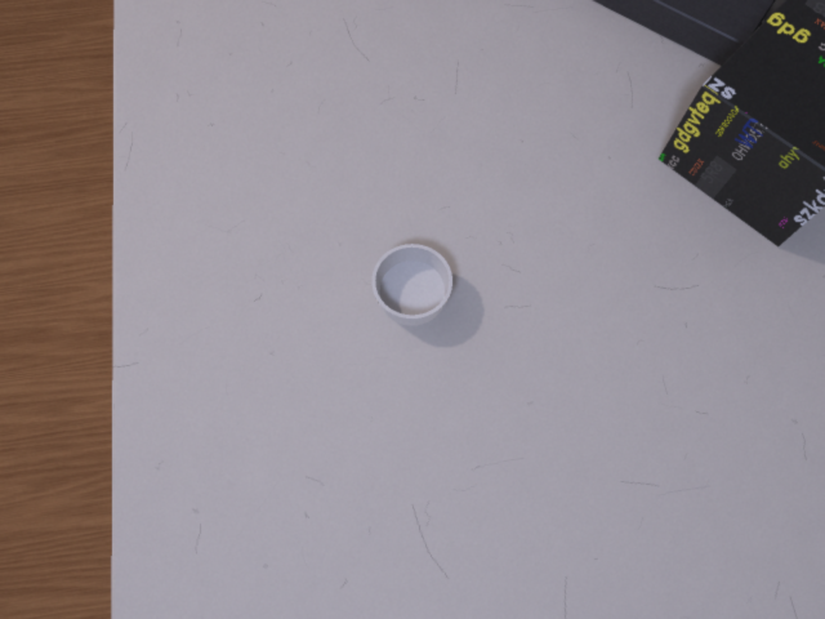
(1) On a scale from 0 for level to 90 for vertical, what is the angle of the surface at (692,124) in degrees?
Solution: 90°
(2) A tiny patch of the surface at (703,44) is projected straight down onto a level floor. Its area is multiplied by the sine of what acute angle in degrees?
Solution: 0°
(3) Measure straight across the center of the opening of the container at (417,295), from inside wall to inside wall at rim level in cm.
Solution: 3.2 centimetres
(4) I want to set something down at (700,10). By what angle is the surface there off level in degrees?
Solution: 0°
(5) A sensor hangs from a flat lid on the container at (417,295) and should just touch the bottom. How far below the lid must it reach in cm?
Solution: 1.1 centimetres
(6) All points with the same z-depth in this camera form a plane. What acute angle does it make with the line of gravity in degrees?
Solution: 70°
